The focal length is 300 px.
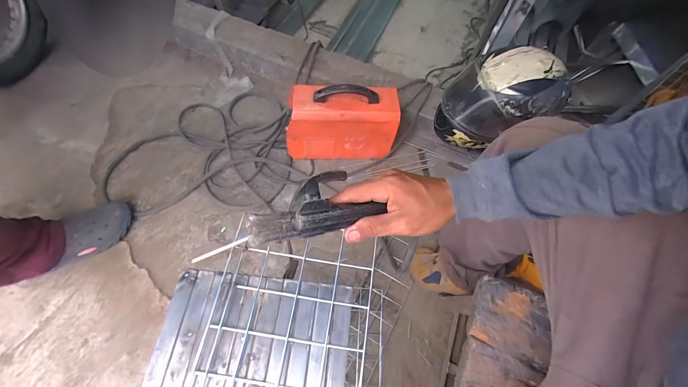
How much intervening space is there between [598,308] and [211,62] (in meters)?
1.303

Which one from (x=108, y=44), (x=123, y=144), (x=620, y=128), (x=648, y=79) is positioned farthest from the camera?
(x=648, y=79)

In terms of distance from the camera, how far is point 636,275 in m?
0.320

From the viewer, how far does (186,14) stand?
1.091m

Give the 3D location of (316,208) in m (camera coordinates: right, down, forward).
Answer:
(-0.028, 0.015, 0.307)

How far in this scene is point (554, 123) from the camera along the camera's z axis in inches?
15.35

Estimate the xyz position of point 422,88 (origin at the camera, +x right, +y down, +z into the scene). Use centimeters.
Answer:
(26.2, -35.2, 101.4)

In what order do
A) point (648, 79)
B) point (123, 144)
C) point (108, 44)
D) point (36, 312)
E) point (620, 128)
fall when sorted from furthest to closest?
point (648, 79), point (108, 44), point (123, 144), point (36, 312), point (620, 128)

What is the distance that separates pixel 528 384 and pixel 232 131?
1.006m

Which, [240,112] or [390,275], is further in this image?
[240,112]

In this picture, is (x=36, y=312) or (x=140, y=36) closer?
(x=36, y=312)

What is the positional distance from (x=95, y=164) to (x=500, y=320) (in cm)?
116.6

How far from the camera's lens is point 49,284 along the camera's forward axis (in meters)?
0.799

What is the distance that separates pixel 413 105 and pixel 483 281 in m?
0.689

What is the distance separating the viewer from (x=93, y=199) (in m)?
0.908

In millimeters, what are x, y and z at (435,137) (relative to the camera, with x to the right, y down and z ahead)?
(320, -195, 1064)

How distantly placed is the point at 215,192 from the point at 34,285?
0.504 meters

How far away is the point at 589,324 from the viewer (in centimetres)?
32.4

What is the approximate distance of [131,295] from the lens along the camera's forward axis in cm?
79.7

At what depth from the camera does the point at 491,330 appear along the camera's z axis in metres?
0.425

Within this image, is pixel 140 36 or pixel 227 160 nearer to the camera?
pixel 227 160

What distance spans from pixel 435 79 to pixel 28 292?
177.0 centimetres

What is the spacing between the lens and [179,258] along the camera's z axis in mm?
850
